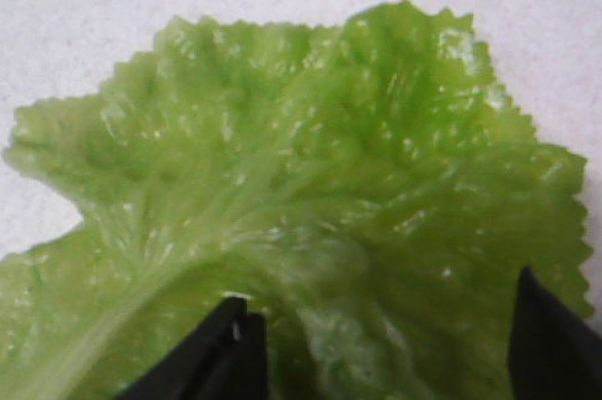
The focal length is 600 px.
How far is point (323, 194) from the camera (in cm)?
12.7
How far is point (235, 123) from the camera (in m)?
0.141
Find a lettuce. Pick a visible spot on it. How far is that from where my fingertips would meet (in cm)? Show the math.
Where the fingertips would meet: pixel (389, 338), depth ≈ 11.7 cm
Lettuce: pixel (348, 177), depth ≈ 13.2 cm
Forward = object depth − fingertip depth = 13.2 − 11.7 = 1.5 cm
Right of the fingertips ≈ -0.9 cm
Down from the fingertips ≈ -3.1 cm
Total distance = √(forward² + right² + down²) = √(1.5² + (-0.9)² + (-3.1)²) = 3.6 cm
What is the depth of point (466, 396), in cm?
10.5
